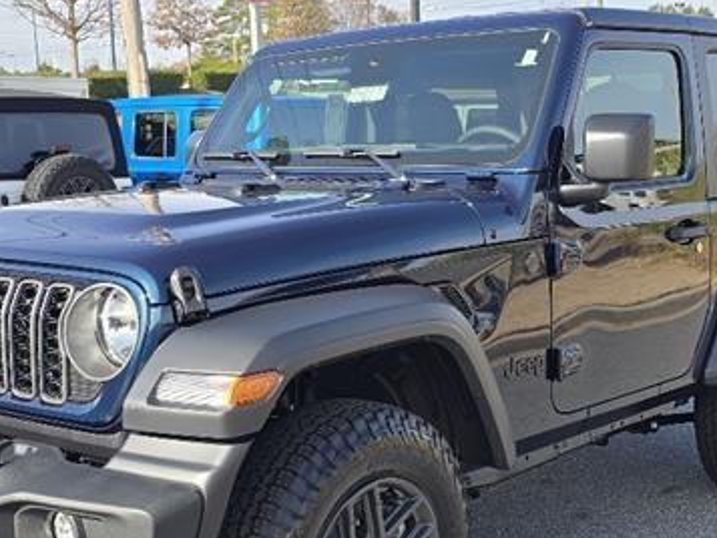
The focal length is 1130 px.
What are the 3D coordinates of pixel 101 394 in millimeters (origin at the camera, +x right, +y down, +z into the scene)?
(-609, 297, 2643)

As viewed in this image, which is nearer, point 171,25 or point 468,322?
point 468,322

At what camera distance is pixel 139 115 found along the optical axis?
13.2m

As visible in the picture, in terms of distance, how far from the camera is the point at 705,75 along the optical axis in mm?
4352

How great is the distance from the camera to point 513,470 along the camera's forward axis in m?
3.39

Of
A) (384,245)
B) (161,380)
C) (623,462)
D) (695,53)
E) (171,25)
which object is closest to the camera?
(161,380)

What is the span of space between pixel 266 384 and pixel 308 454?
25cm

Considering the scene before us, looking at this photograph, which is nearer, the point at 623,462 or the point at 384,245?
the point at 384,245

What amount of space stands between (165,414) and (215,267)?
387 millimetres

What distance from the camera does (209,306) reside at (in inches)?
104

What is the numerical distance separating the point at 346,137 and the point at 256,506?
1.64 metres

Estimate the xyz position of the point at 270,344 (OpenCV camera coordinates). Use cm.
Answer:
(-20, 17, 256)

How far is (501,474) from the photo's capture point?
11.1 feet

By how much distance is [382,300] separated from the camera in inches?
114

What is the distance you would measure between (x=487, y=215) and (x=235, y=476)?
1.22 m

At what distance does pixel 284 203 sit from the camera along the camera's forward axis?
328 centimetres

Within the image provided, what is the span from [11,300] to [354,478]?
3.16 ft

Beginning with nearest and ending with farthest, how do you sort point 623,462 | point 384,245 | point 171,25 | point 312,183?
1. point 384,245
2. point 312,183
3. point 623,462
4. point 171,25

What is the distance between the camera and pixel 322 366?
2848mm

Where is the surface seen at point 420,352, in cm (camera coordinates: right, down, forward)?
(17, 24, 318)

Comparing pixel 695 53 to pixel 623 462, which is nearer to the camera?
pixel 695 53

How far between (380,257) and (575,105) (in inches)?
39.7

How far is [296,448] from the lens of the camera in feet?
8.80
